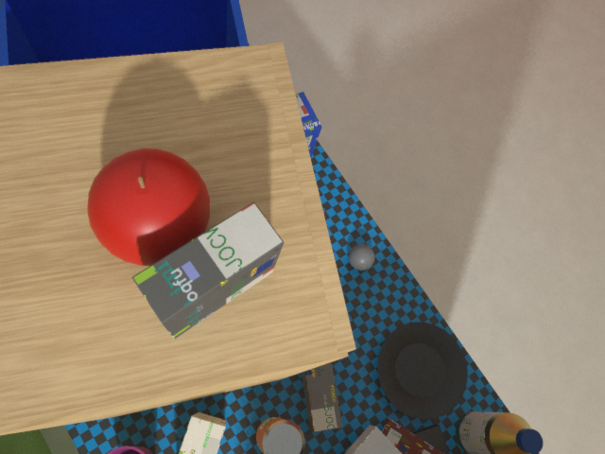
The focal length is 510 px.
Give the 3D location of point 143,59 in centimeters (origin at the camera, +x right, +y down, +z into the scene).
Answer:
(-12.5, -13.2, 40.1)

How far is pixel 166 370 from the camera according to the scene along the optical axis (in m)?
0.331

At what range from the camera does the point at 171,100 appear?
39.3cm

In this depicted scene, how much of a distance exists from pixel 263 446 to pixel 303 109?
1.528ft

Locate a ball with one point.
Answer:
(361, 257)

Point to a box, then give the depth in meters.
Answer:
[211, 270], 0.280 meters

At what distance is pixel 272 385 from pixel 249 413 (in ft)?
0.174

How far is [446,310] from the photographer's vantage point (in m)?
1.641

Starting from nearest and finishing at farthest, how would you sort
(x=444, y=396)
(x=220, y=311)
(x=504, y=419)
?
(x=220, y=311)
(x=504, y=419)
(x=444, y=396)

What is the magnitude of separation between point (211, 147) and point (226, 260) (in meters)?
0.133

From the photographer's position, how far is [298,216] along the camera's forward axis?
1.242ft

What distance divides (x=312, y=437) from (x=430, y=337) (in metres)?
0.244

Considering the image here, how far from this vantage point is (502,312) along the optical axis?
1.667 m

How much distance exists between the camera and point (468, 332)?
1628 mm

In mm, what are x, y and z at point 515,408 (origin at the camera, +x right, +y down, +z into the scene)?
(660, 560, 1573)

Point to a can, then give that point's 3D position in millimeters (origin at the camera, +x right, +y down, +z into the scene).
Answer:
(280, 437), at (-27, 260, 630)

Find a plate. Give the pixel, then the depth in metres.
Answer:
(422, 370), 0.813 metres

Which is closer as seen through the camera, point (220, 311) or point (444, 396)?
point (220, 311)

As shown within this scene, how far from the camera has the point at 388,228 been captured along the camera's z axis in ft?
5.586

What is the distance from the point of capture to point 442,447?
76.4cm
